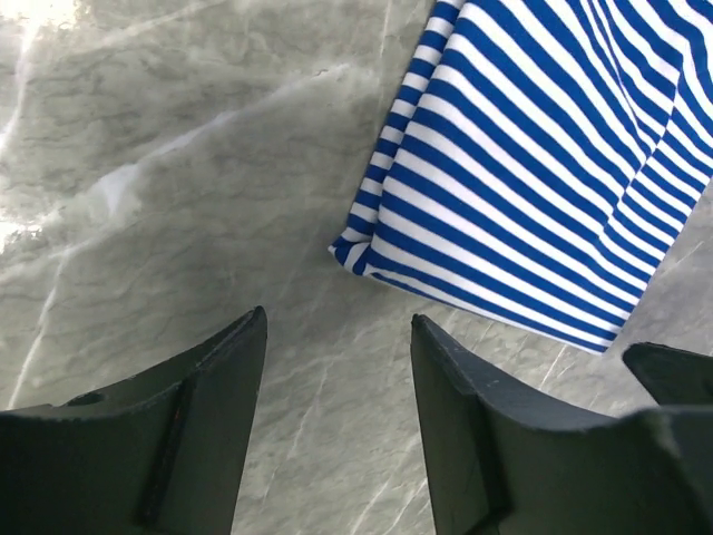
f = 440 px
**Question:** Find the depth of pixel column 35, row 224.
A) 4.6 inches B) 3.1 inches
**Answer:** A) 4.6 inches

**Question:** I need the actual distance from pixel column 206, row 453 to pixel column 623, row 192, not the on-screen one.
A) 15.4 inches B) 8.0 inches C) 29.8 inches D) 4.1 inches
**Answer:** B) 8.0 inches

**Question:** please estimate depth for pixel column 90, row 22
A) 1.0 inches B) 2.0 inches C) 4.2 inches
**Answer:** C) 4.2 inches

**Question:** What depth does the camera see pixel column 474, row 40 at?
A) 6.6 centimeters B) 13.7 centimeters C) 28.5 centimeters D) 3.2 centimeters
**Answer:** B) 13.7 centimeters

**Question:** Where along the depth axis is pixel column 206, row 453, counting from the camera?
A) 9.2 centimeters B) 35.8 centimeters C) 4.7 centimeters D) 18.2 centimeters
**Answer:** A) 9.2 centimeters

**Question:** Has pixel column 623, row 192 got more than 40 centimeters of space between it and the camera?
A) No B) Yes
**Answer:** A) No

